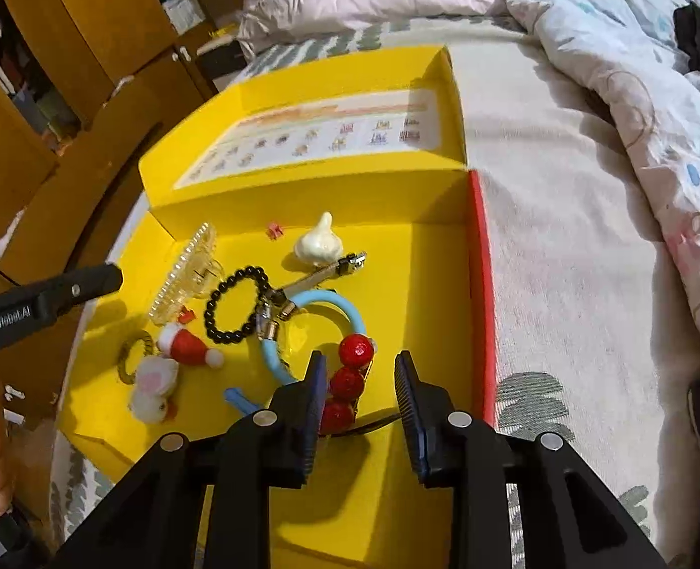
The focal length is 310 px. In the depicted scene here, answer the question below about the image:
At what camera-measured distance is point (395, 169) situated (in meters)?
0.21

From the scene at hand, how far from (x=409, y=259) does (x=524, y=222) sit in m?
0.10

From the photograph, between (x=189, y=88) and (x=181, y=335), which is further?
(x=189, y=88)

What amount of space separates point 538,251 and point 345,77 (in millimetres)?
354

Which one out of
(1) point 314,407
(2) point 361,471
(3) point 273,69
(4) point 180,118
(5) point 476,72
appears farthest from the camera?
(4) point 180,118

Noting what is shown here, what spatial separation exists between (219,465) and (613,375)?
8.92 inches

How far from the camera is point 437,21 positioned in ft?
1.56

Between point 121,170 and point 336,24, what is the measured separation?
0.83 m

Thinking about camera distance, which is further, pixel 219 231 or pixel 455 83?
pixel 219 231

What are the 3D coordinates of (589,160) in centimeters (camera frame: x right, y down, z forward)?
(24.0, -12.5, 22.7)

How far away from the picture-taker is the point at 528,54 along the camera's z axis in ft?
1.21

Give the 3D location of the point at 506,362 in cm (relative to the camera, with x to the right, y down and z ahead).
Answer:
(9.7, 4.8, 17.2)

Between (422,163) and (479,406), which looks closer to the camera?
(479,406)

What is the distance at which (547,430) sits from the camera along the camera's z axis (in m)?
0.14

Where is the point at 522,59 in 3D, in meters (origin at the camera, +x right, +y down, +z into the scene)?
(0.286, -0.377, 0.361)

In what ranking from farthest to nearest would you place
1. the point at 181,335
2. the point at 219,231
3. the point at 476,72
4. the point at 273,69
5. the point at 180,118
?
the point at 180,118, the point at 273,69, the point at 476,72, the point at 219,231, the point at 181,335

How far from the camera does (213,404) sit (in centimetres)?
20.2

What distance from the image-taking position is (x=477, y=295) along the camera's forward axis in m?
0.17

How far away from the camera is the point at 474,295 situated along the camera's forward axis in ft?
0.59

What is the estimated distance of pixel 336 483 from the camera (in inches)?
6.05

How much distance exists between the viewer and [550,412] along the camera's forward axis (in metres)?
0.15

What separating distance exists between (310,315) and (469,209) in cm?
13.5

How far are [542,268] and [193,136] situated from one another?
0.41 metres
